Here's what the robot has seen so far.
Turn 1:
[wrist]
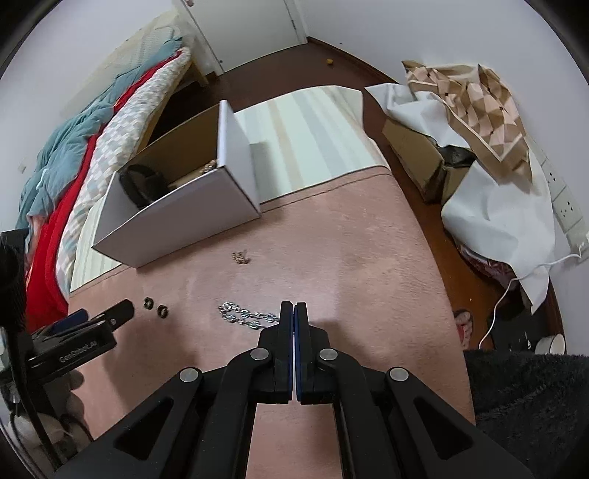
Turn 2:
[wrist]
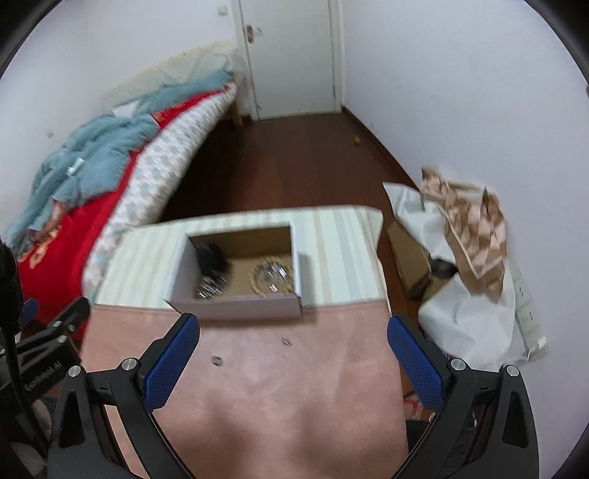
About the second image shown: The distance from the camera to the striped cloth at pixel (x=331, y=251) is 15.0 inches.
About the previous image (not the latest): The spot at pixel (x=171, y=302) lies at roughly 7.8 inches from the camera.
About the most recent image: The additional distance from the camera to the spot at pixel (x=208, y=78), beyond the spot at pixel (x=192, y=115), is 16.7 inches.
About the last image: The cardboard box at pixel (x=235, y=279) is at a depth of 14.2 inches.
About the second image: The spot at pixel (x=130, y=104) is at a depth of 55.1 inches.
